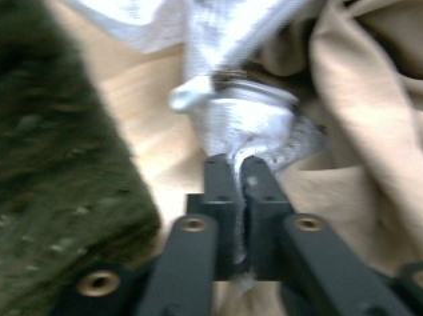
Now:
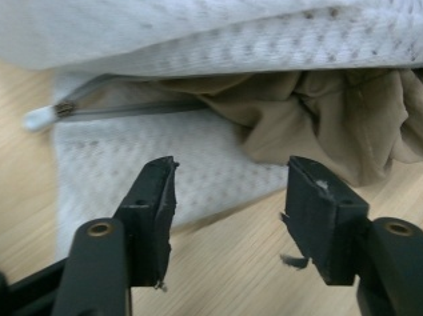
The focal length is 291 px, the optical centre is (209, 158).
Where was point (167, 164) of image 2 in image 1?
on the gripper
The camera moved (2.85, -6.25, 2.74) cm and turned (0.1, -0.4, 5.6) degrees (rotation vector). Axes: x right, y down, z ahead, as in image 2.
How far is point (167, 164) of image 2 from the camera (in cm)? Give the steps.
Match in image 1: it moves with the camera, so can't triangulate
Depth by eye ≈ 9.4 cm
